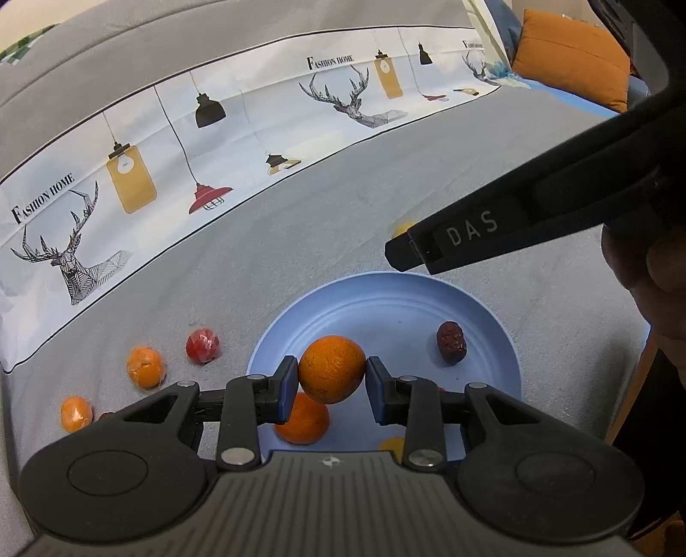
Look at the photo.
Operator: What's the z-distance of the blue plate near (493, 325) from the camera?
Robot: 22.1 centimeters.
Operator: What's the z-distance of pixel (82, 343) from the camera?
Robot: 29.7 centimeters.
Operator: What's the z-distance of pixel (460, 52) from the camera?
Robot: 75.1 centimeters.
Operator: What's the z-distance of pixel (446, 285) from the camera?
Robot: 25.3 centimeters.
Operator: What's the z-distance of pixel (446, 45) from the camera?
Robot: 71.2 centimeters.
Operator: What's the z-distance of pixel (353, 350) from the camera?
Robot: 14.7 centimeters.
